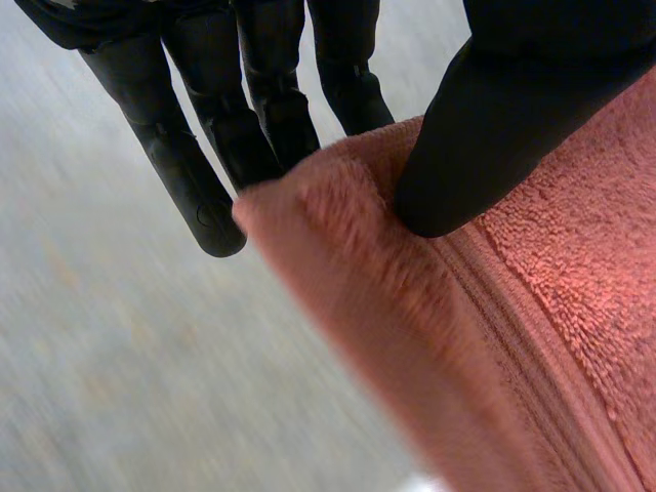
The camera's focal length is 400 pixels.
Q: From where this photo was taken, how far away is the point at (x=115, y=250)? Use centimetres. Round it.
A: 63
Q: What's the depth to the point at (x=260, y=360)? Use centimetres. Round it.
A: 64
Q: depth of the point at (x=213, y=286)
Use centimetres. Round it.
A: 65
Q: Using depth, how far is the point at (x=6, y=365) from the point at (x=104, y=318)? Use centimetres. Round it.
A: 14
Q: how far is it the point at (x=63, y=259) to the point at (x=260, y=360)
Use centimetres. Round it.
A: 34
Q: How far is the point at (x=63, y=259) from where the picture was taken? Use centimetres. Round it.
A: 61
Q: Any idea how far the point at (x=213, y=286) is from the point at (x=219, y=276)? Use centimetres. Round it.
A: 2
Q: What is the distance between the camera and the point at (x=104, y=318)? Use centimetres. Round it.
A: 61
